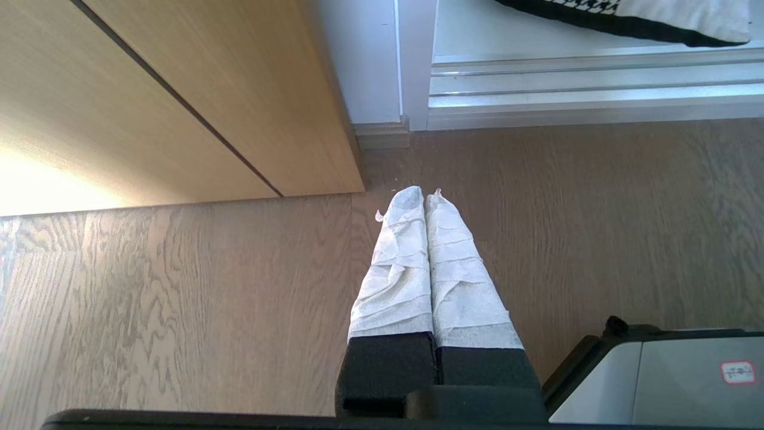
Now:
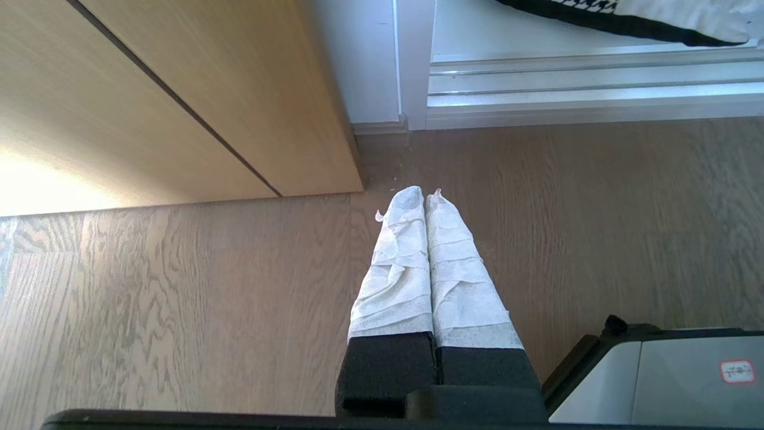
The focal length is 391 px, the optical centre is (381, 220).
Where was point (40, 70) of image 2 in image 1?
[43, 70]
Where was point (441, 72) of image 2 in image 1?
[442, 73]
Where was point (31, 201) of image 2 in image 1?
[33, 201]
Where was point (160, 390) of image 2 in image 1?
[161, 390]
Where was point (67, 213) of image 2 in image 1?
[69, 213]
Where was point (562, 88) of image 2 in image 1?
[563, 89]
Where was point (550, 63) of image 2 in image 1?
[551, 63]
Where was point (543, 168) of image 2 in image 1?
[544, 169]
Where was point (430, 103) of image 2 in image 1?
[431, 103]
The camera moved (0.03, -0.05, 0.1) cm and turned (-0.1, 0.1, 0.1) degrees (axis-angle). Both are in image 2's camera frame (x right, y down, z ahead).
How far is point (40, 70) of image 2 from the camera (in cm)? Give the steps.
In image 1: (43, 70)
Lens distortion: small
With the camera's turn undone = (43, 70) rotated by (0.1, -0.1, -0.1) degrees = (41, 70)
Shift in x = 41 - 40 = 1 px, too small to triangulate
Estimated depth ≈ 35.3 cm
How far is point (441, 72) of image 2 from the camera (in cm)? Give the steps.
In image 1: (442, 73)
Lens distortion: small
With the camera's turn undone = (442, 73) rotated by (0.1, -0.1, -0.1) degrees = (441, 72)
Shift in x = 441 - 441 = 0 px, too small to triangulate
Estimated depth ≈ 73.4 cm
